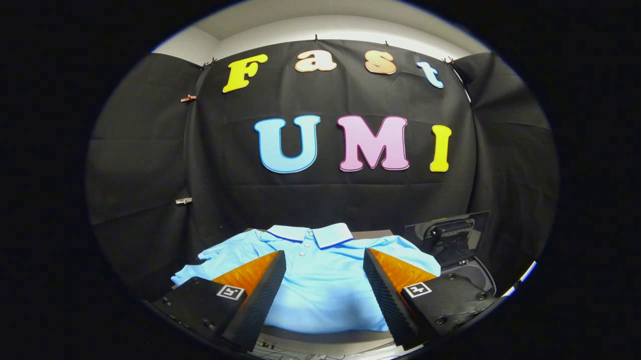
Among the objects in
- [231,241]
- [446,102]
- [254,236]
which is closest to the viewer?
[231,241]

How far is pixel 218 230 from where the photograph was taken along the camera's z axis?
2.678 ft

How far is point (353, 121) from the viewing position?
729 mm

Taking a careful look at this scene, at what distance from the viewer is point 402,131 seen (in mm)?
730

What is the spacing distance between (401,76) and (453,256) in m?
1.039

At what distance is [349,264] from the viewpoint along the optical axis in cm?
23.2

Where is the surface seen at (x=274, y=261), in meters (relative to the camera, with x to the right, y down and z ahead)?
(-0.042, 0.071, 0.118)

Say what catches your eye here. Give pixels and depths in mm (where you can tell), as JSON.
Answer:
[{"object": "light blue polo shirt", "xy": [320, 275], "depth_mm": 203}, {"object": "small dark washing machine", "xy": [472, 272]}]

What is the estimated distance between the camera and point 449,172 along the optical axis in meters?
0.772

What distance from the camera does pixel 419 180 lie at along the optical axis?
785 millimetres

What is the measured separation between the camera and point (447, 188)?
2.601 ft

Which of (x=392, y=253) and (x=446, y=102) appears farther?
(x=446, y=102)

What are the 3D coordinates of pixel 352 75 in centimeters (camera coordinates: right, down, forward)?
(14.6, -67.7, 66.6)

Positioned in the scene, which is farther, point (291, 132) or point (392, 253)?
point (291, 132)

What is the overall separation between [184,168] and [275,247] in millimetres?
833

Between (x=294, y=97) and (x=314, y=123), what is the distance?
0.629 feet

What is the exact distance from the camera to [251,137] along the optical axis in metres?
0.733

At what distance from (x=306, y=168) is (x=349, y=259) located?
0.599 metres
